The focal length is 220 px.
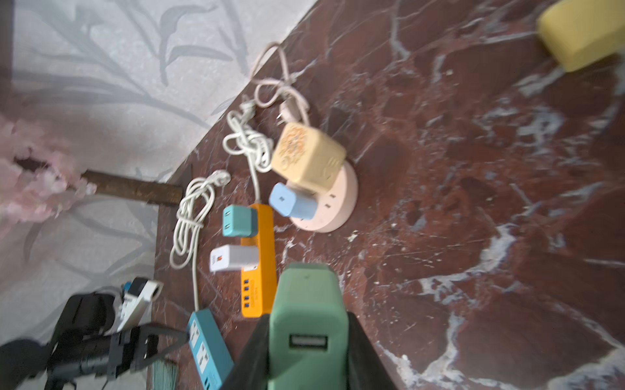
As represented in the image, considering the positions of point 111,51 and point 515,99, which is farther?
point 111,51

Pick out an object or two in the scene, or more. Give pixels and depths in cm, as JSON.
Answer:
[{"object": "green plug", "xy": [309, 304], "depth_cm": 7.2}]

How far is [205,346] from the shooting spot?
38.6 cm

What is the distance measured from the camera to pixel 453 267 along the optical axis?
0.199 meters

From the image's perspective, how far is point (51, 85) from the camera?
475mm

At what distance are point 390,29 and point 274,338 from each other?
348 mm

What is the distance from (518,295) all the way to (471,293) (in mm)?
30

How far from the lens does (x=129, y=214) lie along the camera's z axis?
30.28 inches

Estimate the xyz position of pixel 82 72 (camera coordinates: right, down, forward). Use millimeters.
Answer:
(-475, -246, 467)

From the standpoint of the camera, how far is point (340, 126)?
1.023 ft

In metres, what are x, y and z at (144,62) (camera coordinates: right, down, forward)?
(-0.346, -0.269, 0.471)

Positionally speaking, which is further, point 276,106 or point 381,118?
point 276,106

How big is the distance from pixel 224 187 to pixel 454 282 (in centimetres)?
44.7

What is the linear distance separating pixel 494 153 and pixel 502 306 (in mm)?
119

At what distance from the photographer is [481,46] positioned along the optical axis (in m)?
0.214

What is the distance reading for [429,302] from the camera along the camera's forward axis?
0.206 m

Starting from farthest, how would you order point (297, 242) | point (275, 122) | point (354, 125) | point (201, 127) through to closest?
1. point (201, 127)
2. point (275, 122)
3. point (297, 242)
4. point (354, 125)

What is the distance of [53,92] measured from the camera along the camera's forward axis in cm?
48.9
